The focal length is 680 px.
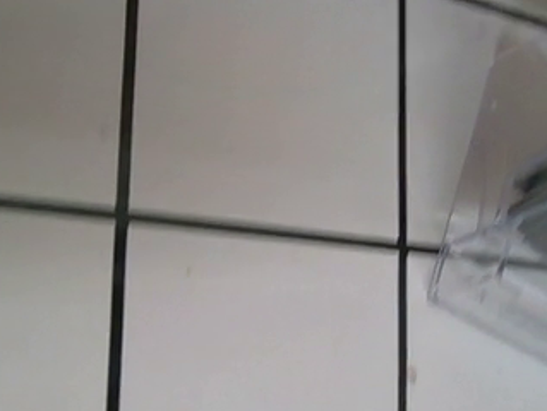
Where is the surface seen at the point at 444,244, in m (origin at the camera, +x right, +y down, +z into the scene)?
(0.061, 0.014, 0.246)

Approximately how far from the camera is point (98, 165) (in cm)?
19.3

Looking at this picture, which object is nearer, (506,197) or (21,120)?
(21,120)

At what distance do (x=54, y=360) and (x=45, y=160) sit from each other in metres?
0.055

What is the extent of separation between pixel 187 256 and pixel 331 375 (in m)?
0.061

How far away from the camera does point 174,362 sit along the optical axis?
0.192 m

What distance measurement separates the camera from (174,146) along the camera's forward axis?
205 millimetres

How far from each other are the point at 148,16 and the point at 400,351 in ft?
0.444

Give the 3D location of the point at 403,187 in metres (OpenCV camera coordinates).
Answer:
(0.046, -0.006, 0.243)

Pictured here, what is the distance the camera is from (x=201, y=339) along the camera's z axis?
19.7 centimetres

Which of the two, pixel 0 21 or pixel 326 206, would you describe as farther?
pixel 326 206

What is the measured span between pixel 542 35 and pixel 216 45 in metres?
0.148

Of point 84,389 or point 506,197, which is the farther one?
point 506,197

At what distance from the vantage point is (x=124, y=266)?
19.1 cm

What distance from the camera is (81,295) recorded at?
18.4 cm

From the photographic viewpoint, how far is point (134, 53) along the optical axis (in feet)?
0.672

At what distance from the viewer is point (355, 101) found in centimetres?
24.0

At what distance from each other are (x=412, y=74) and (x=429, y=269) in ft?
0.233

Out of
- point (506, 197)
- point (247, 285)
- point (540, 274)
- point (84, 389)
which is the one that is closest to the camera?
point (84, 389)

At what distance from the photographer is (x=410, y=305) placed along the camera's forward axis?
0.770 ft

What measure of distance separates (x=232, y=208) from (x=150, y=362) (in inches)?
2.11

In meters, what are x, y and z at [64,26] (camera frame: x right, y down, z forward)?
(-0.060, -0.050, 0.196)

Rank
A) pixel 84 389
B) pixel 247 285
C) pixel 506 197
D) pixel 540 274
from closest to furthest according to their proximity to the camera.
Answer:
pixel 84 389 < pixel 247 285 < pixel 506 197 < pixel 540 274
